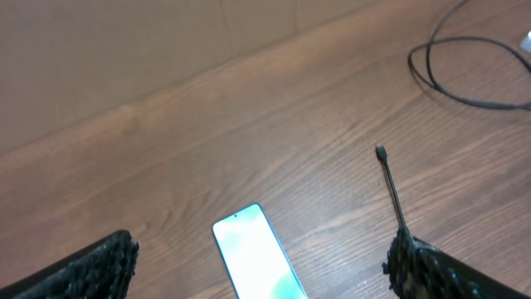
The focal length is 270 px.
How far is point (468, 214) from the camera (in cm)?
35.9
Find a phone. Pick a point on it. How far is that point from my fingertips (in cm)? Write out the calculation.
Where the fingertips would meet: at (263, 245), depth ~ 9.5 cm
Phone: at (262, 275), depth ~ 33.7 cm
Ahead = object depth - fingertip depth = 33.7 - 9.5 = 24.2 cm
Right of the fingertips ~ -0.4 cm
Down from the fingertips ~ 12.3 cm
Distance = sqrt(ahead**2 + right**2 + down**2) = sqrt(24.2**2 + (-0.4)**2 + 12.3**2) = 27.1 cm
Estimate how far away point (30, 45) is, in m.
0.390
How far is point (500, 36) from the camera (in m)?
0.520
